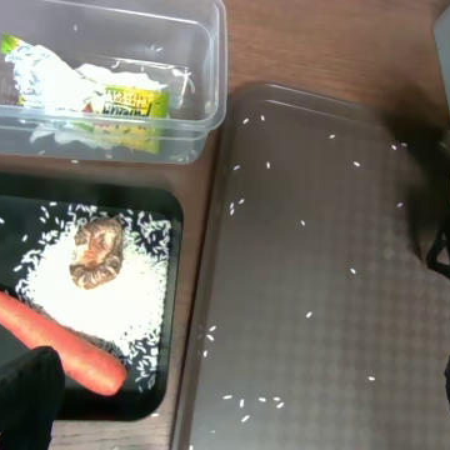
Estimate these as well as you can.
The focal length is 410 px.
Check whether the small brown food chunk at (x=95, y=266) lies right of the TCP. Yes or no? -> no
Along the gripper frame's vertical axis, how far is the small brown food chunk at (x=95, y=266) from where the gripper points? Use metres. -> It's 0.106 metres down in the gripper's frame.
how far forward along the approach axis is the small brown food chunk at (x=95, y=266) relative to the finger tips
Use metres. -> Roughly 0.215 metres ahead of the tips.
